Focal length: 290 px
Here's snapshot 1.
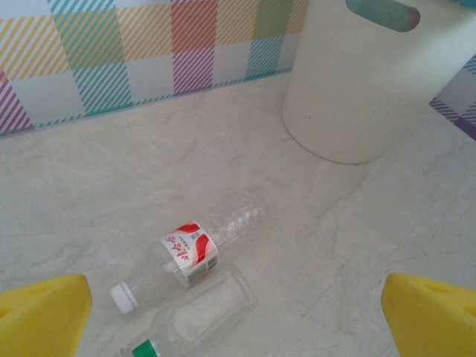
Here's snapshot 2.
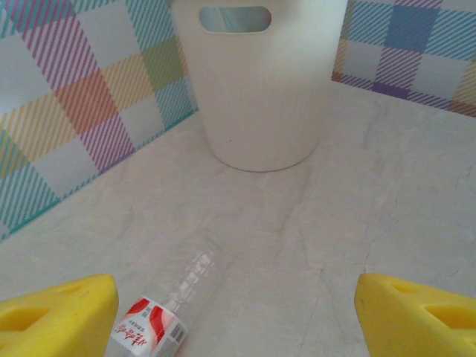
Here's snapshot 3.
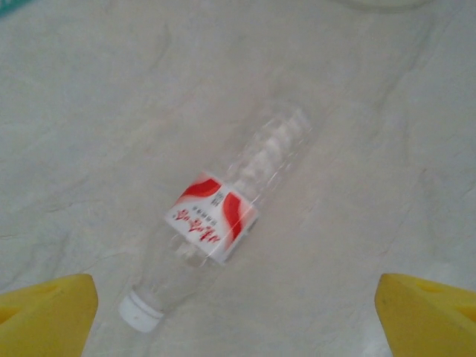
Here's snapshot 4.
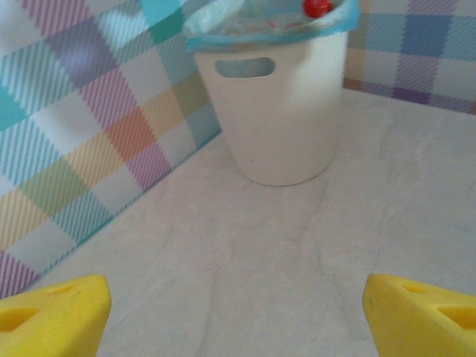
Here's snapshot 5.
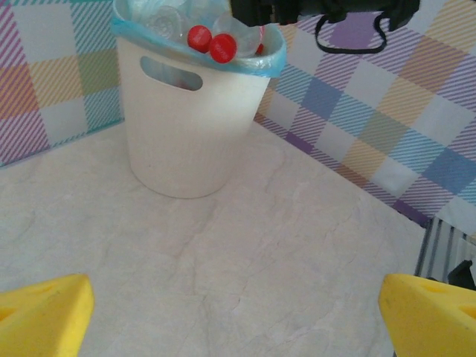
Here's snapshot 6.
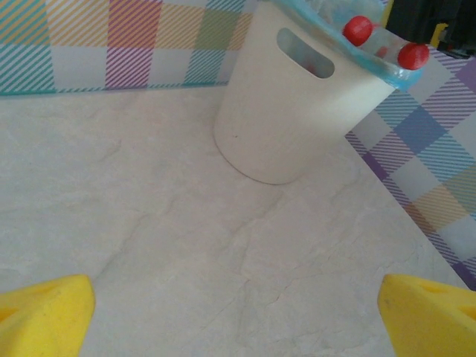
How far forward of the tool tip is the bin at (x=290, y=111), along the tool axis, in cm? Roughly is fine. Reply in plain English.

Close to 36 centimeters.

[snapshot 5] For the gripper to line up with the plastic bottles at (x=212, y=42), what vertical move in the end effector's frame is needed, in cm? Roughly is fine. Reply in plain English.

Around 7 centimeters up, I think.

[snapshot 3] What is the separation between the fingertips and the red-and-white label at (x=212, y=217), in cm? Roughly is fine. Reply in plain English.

The gap is 12 centimeters.

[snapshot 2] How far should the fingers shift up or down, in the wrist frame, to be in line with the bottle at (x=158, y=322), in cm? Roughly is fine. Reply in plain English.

19 centimeters down relative to the gripper axis.

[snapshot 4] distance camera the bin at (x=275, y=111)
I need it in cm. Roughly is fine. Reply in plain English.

Maybe 45 centimeters.

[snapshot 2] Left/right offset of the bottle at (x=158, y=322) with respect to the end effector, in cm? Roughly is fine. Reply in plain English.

Estimate: 8 centimeters left.

